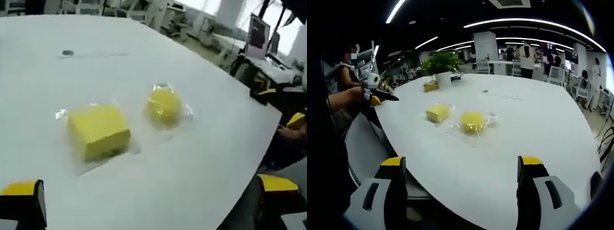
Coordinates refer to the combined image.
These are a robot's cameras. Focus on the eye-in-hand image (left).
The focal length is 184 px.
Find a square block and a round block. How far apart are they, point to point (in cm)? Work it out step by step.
Square block: at (99, 131), depth ~ 26.9 cm
Round block: at (163, 104), depth ~ 39.0 cm
Offset in the image plane ~ 11.2 cm
Depth offset = 39.0 - 26.9 = 12.1 cm
Total distance = sqrt(offset in the image plane**2 + depth offset**2) = sqrt(11.2**2 + 12.1**2) = 16.5 cm
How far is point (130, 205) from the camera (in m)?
0.22
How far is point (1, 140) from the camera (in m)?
0.22
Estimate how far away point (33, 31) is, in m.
0.62
